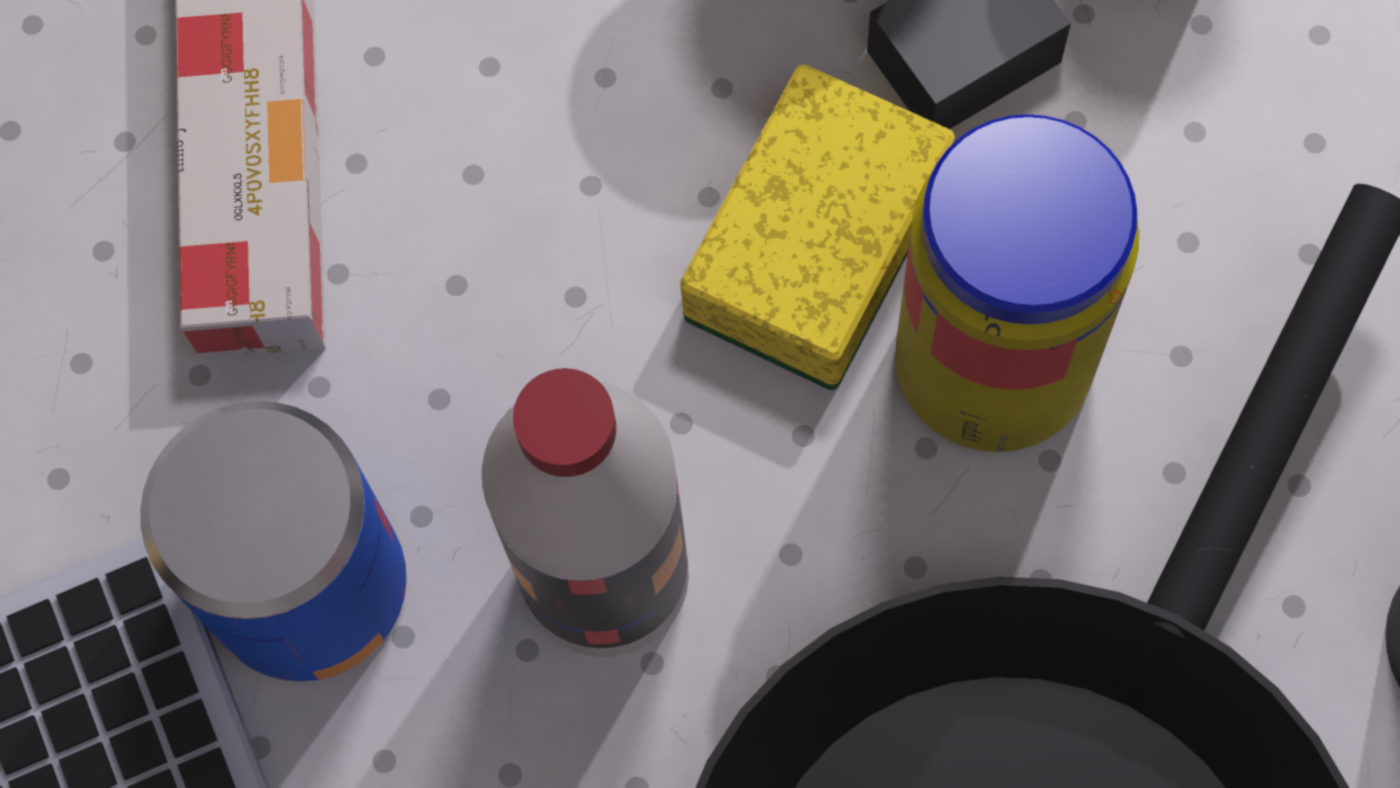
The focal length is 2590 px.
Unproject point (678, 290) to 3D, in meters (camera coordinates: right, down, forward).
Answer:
(-0.008, -0.039, 0.983)

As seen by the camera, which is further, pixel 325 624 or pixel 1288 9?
pixel 1288 9

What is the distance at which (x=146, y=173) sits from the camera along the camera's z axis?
1.00 meters

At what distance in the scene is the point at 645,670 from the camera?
3.079 ft

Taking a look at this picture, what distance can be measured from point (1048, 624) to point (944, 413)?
0.277 feet

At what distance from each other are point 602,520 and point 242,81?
276 mm

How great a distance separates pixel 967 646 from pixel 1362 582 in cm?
14.9

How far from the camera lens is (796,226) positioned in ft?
3.11

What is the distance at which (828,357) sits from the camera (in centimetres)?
93.4

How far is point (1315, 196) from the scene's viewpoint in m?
0.99

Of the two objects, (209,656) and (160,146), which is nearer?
(209,656)

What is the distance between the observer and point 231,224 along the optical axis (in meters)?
0.96

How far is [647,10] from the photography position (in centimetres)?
102.0

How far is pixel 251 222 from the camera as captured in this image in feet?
3.14

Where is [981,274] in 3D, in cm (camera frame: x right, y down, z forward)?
(8.9, -3.8, 82.1)

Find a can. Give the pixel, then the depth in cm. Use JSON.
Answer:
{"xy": [274, 540], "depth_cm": 84.3}

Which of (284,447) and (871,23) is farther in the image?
(871,23)

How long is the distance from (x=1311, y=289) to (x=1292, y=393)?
0.04 m

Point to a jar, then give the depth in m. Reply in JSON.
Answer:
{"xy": [1014, 280], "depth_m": 0.820}
